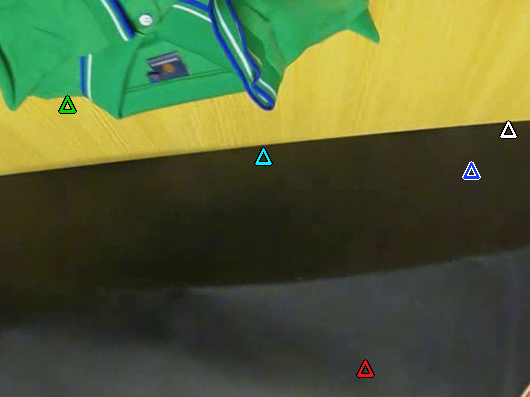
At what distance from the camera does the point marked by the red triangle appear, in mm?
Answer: Relative to the camera, the point marked by the red triangle sits at a depth of 248 mm.
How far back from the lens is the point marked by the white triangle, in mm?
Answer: The point marked by the white triangle appears at a camera distance of 334 mm.
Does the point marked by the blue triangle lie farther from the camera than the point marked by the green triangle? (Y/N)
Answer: Y
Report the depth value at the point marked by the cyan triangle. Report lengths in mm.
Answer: The depth of the point marked by the cyan triangle is 356 mm.
